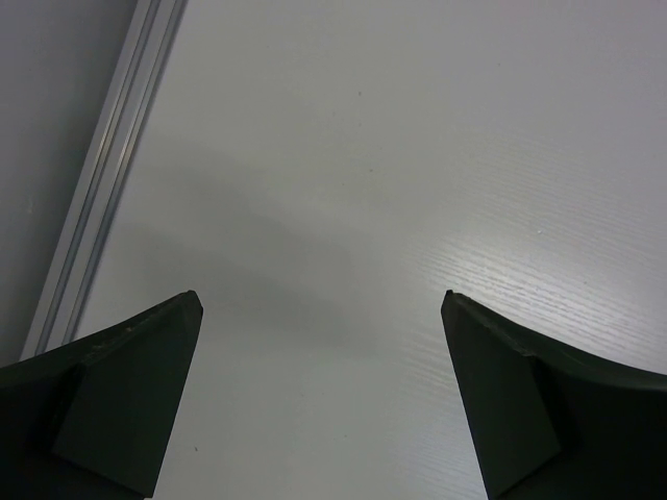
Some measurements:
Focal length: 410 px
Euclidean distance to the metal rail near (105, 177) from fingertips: 9.2 in
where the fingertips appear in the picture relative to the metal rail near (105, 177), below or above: below
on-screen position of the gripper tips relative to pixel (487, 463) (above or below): above
